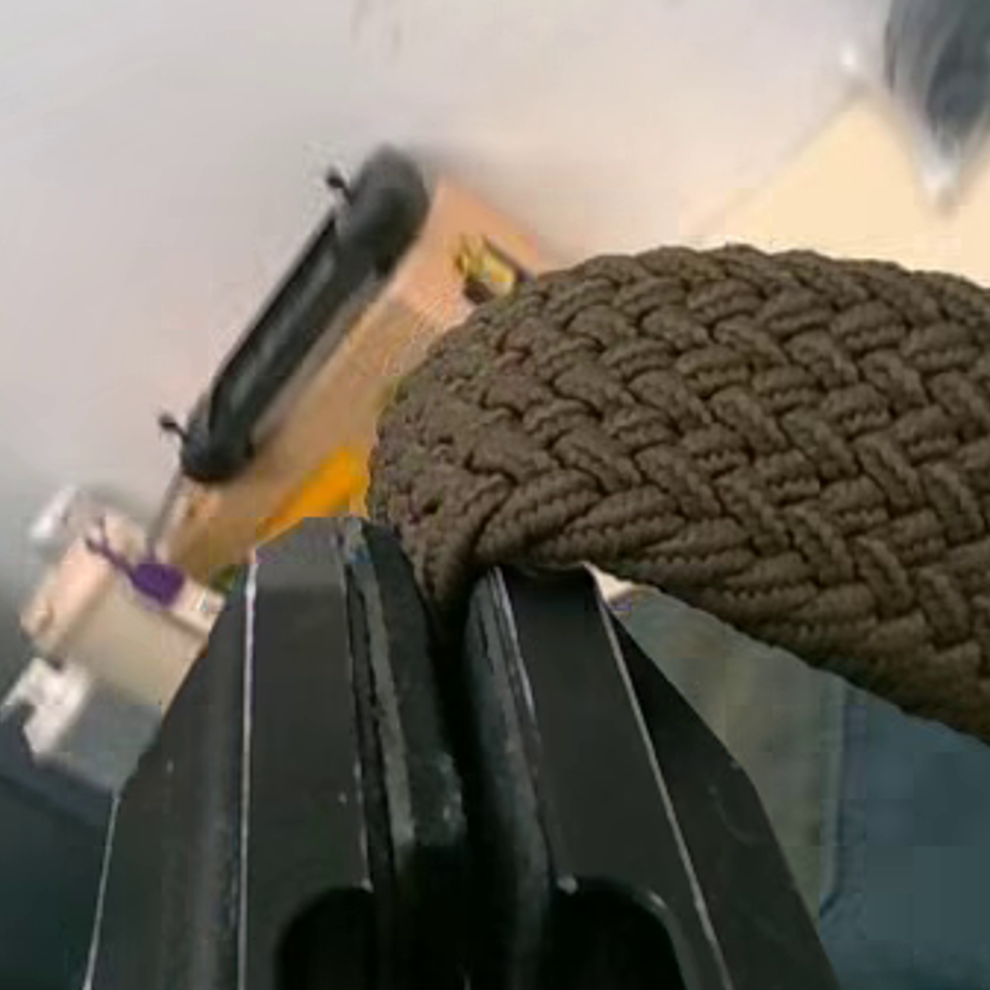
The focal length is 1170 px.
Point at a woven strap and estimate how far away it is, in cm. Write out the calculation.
Pixel: (967, 495)
Opposite edges: (829, 667), (950, 277)
Apparent size = sqrt((950 - 829)**2 + (667 - 277)**2) = 408 px
True size ~ 2.9 cm
Depth = focal length * true size / apparent size = 1170 * 2.9 / 408 = 8.3 cm
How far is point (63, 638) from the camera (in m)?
0.715
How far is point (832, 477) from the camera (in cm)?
7.7
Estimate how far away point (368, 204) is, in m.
0.605
